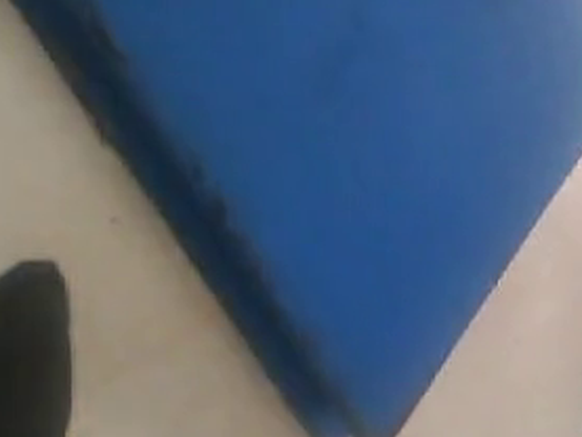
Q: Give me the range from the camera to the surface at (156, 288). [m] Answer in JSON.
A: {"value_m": 0.190}
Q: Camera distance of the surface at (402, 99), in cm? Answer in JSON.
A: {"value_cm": 20.7}
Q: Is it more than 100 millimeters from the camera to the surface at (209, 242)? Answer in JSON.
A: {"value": true}
